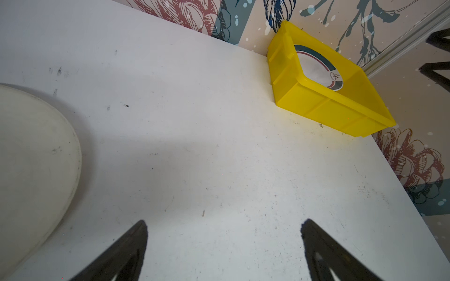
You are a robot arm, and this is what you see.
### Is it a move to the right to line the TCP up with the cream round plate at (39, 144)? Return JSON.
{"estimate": false}

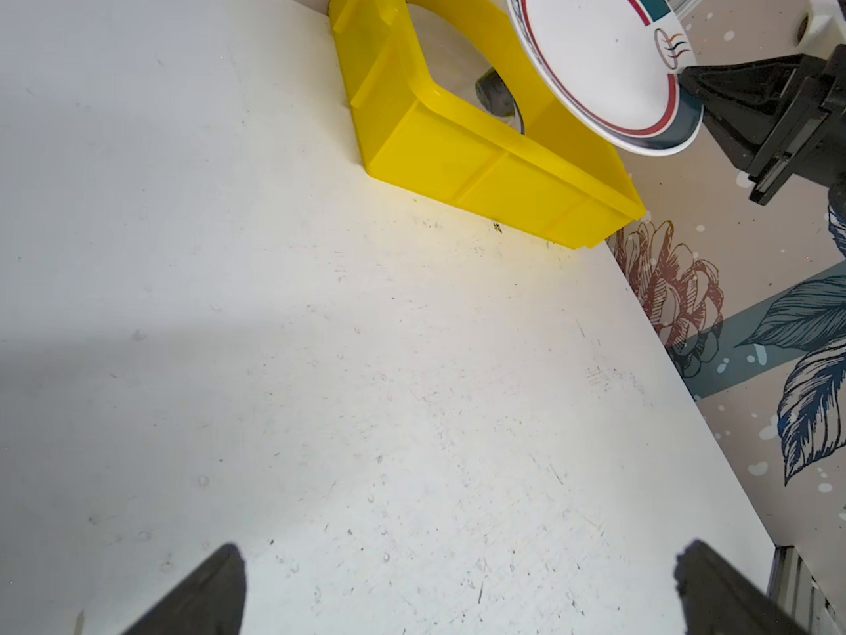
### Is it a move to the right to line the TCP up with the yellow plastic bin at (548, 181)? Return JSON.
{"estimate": true}

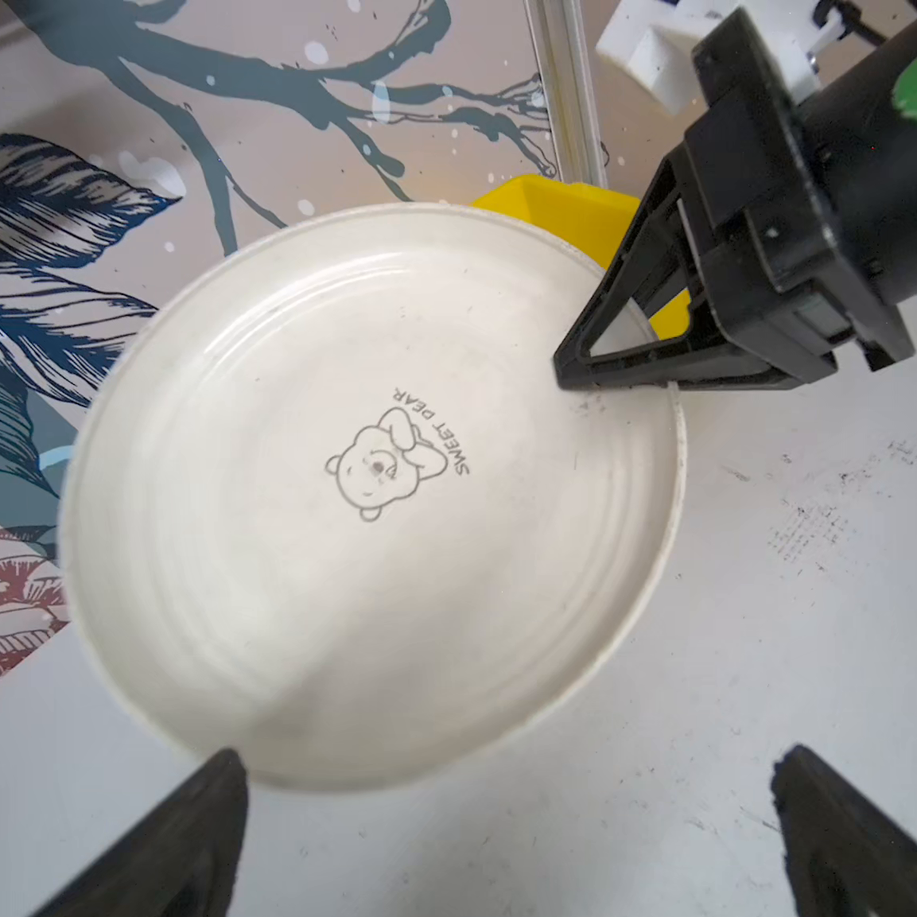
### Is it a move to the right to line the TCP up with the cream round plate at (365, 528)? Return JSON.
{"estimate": false}

